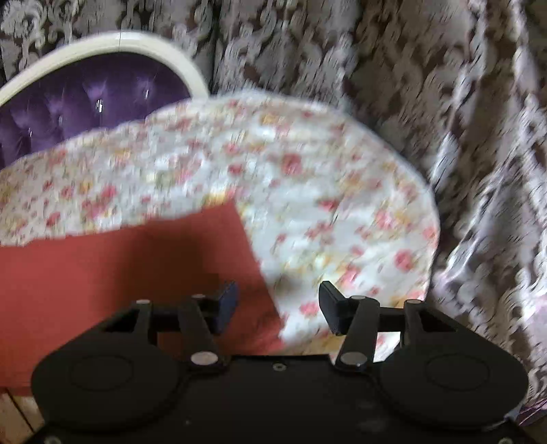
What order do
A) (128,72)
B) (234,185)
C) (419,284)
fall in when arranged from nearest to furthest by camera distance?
(419,284) < (234,185) < (128,72)

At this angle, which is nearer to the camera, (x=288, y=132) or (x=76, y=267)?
(x=76, y=267)

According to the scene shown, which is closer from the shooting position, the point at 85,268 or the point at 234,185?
the point at 85,268

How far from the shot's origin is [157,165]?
28.5 cm

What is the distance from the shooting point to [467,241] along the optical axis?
1.119 feet

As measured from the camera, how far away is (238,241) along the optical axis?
214 millimetres

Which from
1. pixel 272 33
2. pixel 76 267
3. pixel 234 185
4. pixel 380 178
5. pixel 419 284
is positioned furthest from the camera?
pixel 272 33

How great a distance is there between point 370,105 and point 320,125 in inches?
6.63

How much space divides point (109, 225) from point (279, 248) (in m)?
0.169

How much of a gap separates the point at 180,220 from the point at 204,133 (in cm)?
18.1

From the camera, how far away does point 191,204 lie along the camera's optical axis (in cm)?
24.1

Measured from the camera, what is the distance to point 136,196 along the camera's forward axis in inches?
9.56

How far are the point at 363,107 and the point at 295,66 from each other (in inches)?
7.23

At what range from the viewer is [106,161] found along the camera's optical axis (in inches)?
11.53

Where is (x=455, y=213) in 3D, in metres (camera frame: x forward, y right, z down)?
(0.347, 0.287, -0.018)

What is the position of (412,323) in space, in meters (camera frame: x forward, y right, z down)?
(0.070, 0.042, 0.032)

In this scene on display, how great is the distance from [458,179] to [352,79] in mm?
322

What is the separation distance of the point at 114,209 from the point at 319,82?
487mm

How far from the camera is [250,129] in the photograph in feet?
1.195

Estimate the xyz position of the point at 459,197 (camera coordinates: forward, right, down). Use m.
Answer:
(0.339, 0.289, -0.044)

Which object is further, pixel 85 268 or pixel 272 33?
pixel 272 33

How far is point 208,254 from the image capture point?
0.201 m

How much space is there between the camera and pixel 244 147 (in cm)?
32.5
